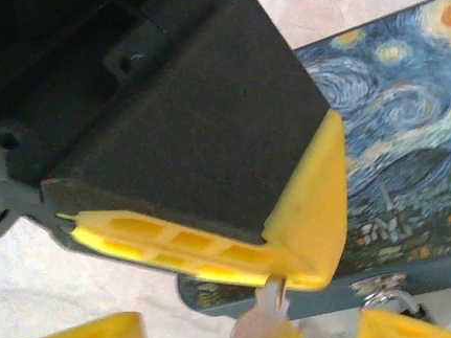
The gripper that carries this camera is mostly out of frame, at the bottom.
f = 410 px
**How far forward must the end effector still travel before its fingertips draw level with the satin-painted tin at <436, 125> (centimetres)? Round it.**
10 centimetres or so.

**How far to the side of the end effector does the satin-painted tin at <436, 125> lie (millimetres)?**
Roughly 81 millimetres to the right for the satin-painted tin at <436, 125>.

